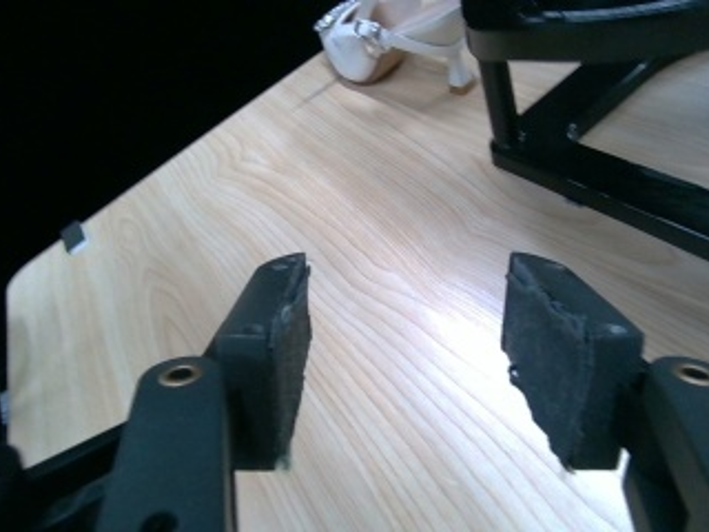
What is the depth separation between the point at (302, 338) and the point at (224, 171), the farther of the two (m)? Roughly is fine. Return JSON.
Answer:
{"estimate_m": 0.35}
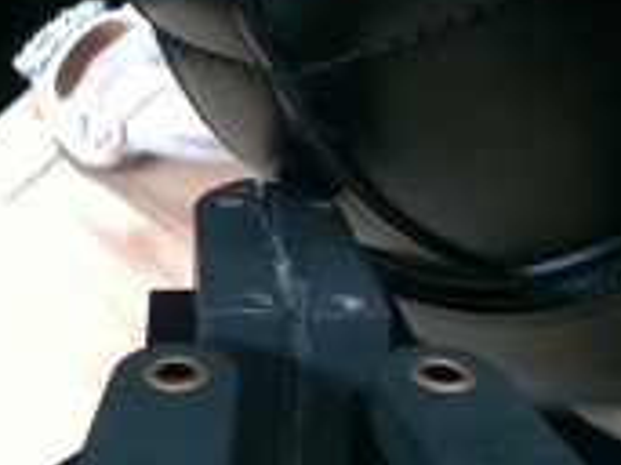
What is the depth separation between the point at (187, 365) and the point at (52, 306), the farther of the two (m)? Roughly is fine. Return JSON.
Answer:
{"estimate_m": 0.27}
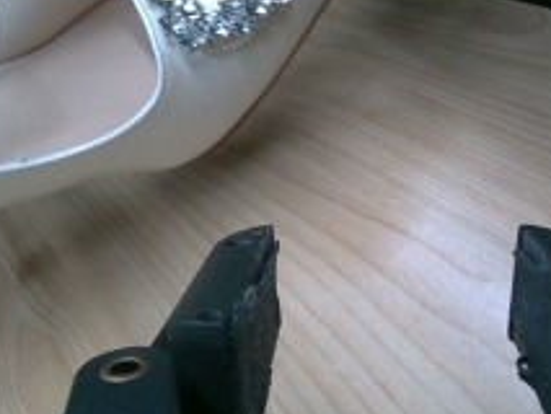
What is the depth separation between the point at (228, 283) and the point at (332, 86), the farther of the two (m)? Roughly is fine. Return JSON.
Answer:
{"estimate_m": 0.16}
